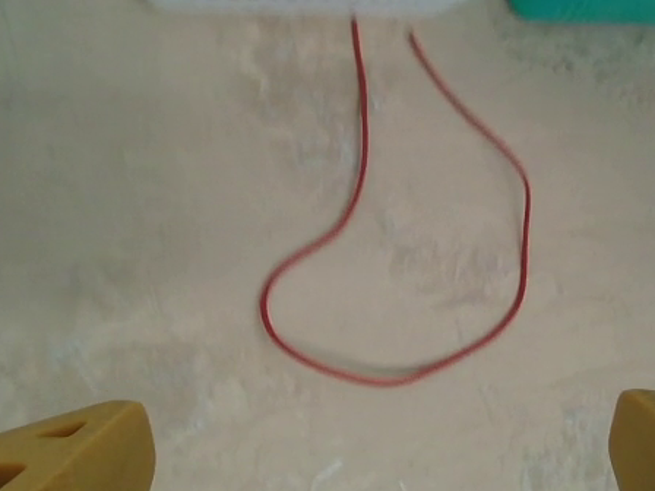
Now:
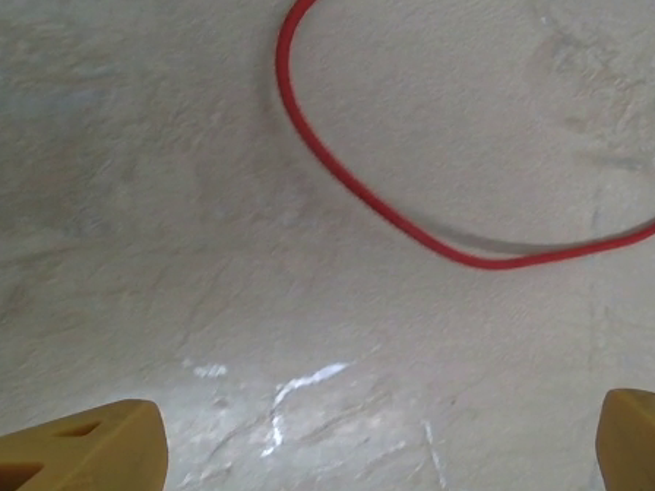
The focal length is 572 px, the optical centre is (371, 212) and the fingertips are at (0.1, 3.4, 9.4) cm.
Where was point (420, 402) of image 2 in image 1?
[391, 470]
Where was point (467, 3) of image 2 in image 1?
[346, 255]
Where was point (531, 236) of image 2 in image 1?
[424, 357]
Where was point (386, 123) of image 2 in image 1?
[325, 327]
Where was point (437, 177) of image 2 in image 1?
[360, 346]
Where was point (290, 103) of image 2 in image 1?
[274, 335]
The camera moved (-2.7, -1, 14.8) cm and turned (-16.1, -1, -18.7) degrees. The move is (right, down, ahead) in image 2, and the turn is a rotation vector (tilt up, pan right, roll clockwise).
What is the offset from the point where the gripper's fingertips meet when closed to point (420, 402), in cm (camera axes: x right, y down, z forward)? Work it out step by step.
In image 1: (391, 470)
Lens distortion: small
Corrected for the turn = (391, 470) rotated by (16.1, 1, 18.7) degrees = (347, 292)
Parallax in y = 292 - 402 = -110 px
Pixels from centre = 292 - 212 = 80 px
Depth = (focal length * move down - pixels from centre * move ahead) / parallax = (572 * (-1) - 80 * 14.8) / (-110) = (-572 - 1184) / (-110) = -1756 / (-110) = 16.0 cm
Right of the camera = (x - centre x) * depth / focal length = (420 - 371) * 16.0 / 572 = 1.4 cm
Down from the camera = (y - centre y) * depth / focal length = (402 - 212) * 16.0 / 572 = 5.3 cm
From the fingertips = (right, down, depth) - fingertips = (1.4, 5.3, 16.0) - (0.1, 3.4, 9.4) = (1.3, 1.9, 6.6) cm
Between the fingers? no
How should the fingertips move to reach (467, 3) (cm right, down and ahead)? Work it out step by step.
In image 1: (346, 255)
Lens distortion: small
Corrected for the turn = (346, 255) rotated by (16.1, 1, 18.7) degrees = (369, 86)
Parallax in x = 369 - 467 = -98 px
Pixels from centre = 369 - 371 = -2 px
Depth = (focal length * move right - pixels from centre * move ahead) / parallax = (572 * (-2.7) - (-2) * 14.8) / (-98) = (-1544.4 - (-29.6)) / (-98) = -1514.8 / (-98) = 15.5 cm
Right of the camera = (x - centre x) * depth / focal length = (467 - 371) * 15.5 / 572 = 2.6 cm
Down from the camera = (y - centre y) * depth / focal length = (3 - 212) * 15.5 / 572 = -5.7 cm
From the fingertips = (right, down, depth) - fingertips = (2.6, -5.7, 15.5) - (0.1, 3.4, 9.4) = (2.5, -9.1, 6.1) cm
Between the fingers? no
